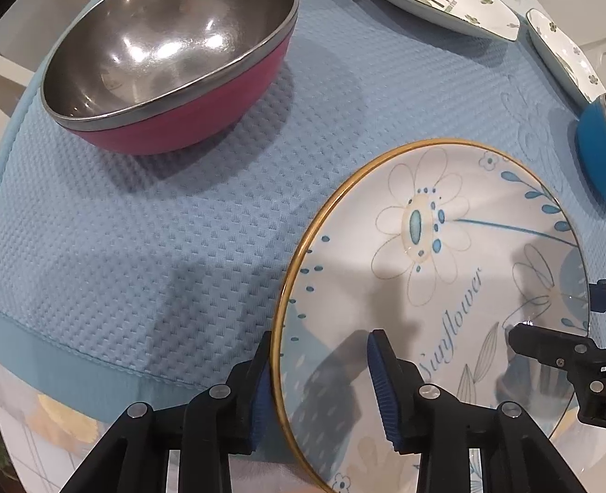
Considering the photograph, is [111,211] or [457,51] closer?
[111,211]

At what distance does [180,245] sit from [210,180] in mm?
40

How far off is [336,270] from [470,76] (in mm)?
210

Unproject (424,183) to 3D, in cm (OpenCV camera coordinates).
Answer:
(6.8, -3.6, 14.5)

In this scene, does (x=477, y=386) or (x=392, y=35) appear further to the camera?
(x=392, y=35)

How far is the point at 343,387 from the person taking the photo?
0.418 feet

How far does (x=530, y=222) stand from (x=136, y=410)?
0.795ft

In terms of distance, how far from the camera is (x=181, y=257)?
0.473 feet

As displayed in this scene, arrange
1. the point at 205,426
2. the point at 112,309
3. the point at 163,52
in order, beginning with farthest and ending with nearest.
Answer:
the point at 163,52
the point at 112,309
the point at 205,426

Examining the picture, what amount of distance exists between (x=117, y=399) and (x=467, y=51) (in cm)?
39.0

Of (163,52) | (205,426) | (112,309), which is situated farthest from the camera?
(163,52)

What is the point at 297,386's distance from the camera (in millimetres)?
118

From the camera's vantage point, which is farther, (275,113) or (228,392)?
(275,113)

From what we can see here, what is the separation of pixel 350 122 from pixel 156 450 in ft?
0.614

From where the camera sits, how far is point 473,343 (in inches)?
6.03

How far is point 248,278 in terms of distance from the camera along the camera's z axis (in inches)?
5.69

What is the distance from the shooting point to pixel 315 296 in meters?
0.130

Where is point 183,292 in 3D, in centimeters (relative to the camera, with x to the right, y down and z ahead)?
(-6.5, 2.4, 14.1)

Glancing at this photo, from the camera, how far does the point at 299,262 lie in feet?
0.408

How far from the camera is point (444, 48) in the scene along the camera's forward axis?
0.181m

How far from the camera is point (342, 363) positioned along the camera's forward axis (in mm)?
131

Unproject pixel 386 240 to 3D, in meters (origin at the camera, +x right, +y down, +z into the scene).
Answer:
(0.045, -0.003, 0.148)

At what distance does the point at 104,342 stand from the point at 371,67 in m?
0.255
